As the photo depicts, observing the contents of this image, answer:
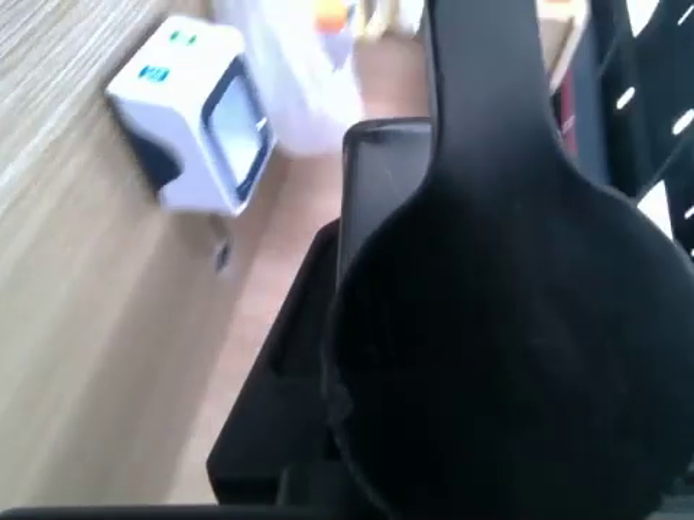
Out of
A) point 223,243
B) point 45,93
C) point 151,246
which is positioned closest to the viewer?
point 45,93

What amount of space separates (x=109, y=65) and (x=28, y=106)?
0.069 m

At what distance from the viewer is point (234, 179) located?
373 millimetres

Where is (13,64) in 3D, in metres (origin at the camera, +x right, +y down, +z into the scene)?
(-0.165, -0.097, 0.245)

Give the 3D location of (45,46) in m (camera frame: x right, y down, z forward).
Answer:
(-0.159, -0.113, 0.261)

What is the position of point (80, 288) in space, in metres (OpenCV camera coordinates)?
(-0.177, 0.019, 0.327)

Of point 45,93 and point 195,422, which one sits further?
point 195,422

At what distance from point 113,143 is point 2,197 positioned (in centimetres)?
9.1

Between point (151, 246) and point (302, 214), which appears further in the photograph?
point (302, 214)

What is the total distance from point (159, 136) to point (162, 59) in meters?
0.050

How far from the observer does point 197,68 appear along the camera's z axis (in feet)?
1.065

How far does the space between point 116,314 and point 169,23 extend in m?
0.219

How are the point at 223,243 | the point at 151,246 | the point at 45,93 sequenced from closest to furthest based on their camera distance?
the point at 45,93
the point at 151,246
the point at 223,243

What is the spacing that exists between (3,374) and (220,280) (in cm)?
28.7

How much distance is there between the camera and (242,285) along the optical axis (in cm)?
60.4

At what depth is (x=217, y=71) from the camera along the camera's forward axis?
0.331 m

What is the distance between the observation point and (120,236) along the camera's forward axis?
14.09 inches

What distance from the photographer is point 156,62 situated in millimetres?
318

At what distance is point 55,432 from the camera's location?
33.1cm

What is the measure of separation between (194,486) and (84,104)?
1.199ft

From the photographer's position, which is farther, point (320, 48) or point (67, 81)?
point (320, 48)

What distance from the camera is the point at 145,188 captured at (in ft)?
1.230

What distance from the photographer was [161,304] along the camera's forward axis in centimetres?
43.9
